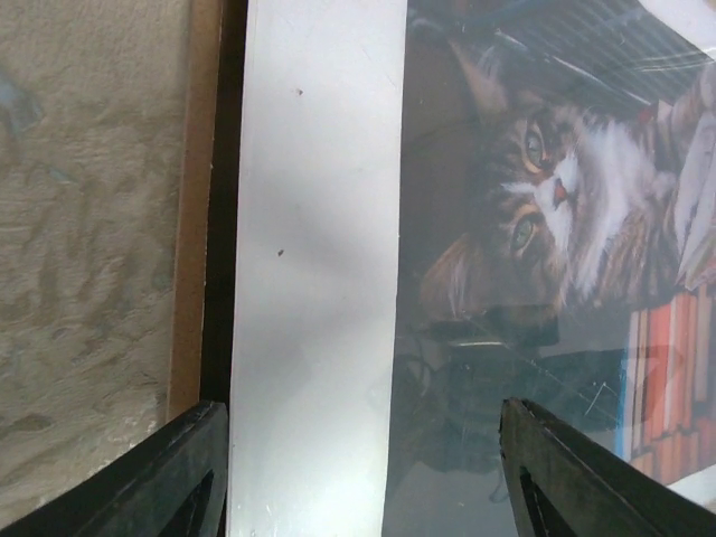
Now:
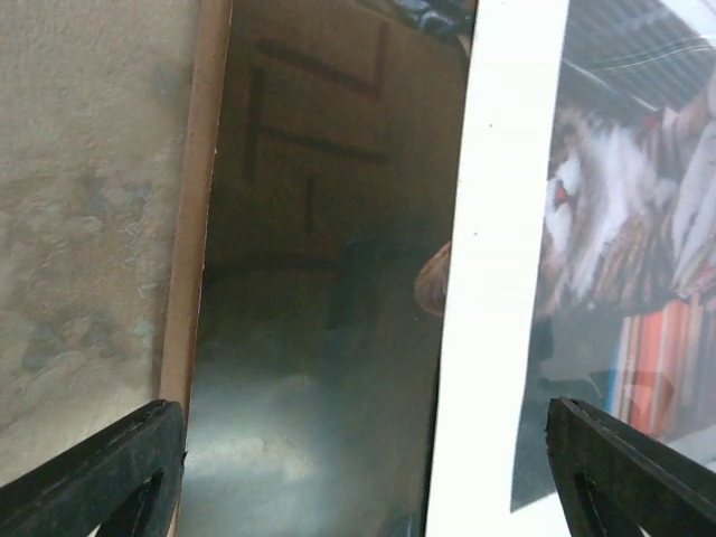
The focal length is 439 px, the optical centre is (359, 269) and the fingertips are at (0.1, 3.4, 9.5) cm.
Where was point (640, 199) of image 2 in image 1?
[640, 193]
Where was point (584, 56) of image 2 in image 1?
[577, 54]
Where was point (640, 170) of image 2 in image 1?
[638, 164]
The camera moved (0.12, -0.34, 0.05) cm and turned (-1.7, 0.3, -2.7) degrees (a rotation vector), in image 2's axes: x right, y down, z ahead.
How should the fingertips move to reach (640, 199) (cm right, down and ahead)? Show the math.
In image 1: (640, 193)
Lens distortion: small
Corrected for the turn = (640, 193) rotated by (1.7, -0.3, 2.7) degrees = (642, 193)
Disparity in y = 193 − 199 = -6 px, too small to triangulate
Depth ≈ 22.7 cm
Right of the camera ≈ 14.7 cm
Down from the camera ≈ -3.7 cm
From the fingertips = (right, down, depth) − fingertips = (14.7, -3.7, 22.7) − (0.1, 3.4, 9.5) = (14.6, -7.1, 13.2) cm
Is that point where the fingertips would close? no
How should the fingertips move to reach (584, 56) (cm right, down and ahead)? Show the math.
In image 1: (577, 54)
Lens distortion: small
Corrected for the turn = (577, 54) rotated by (1.7, -0.3, 2.7) degrees = (588, 49)
Disparity in y = 49 − 56 = -7 px, too small to triangulate
Depth ≈ 18.7 cm
Right of the camera ≈ 9.7 cm
Down from the camera ≈ -9.2 cm
From the fingertips = (right, down, depth) − fingertips = (9.7, -9.2, 18.7) − (0.1, 3.4, 9.5) = (9.6, -12.6, 9.2) cm
Is that point where the fingertips would close? no
